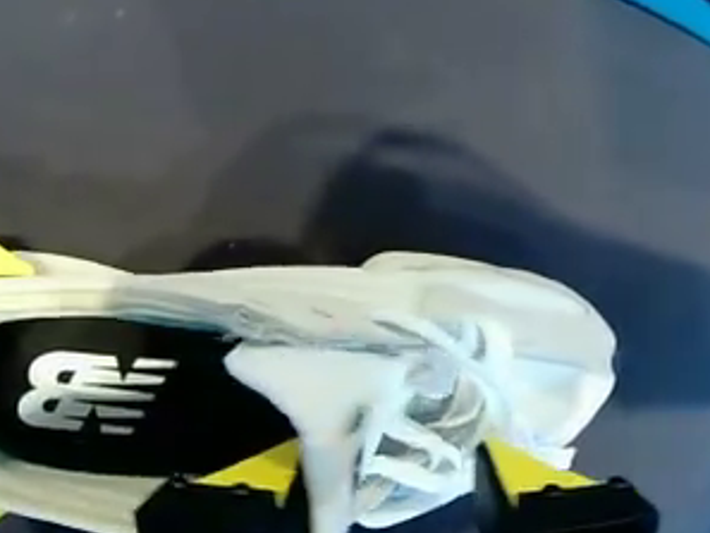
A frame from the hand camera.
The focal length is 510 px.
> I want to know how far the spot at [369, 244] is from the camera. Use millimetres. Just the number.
233
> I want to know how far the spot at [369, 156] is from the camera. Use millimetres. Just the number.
236
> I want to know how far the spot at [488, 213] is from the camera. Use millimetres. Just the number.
252
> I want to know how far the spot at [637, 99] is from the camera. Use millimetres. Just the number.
294
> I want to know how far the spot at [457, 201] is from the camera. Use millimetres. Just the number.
247
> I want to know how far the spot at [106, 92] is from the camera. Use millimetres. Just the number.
203
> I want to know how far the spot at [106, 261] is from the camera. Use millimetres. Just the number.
200
